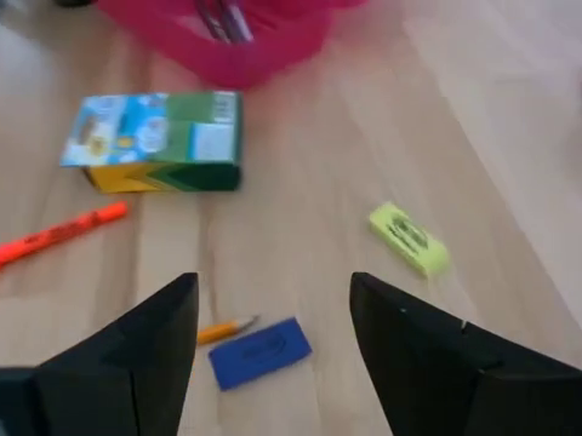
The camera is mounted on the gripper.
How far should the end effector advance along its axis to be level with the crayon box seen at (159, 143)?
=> approximately 6 in
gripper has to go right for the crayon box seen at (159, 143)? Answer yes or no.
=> no
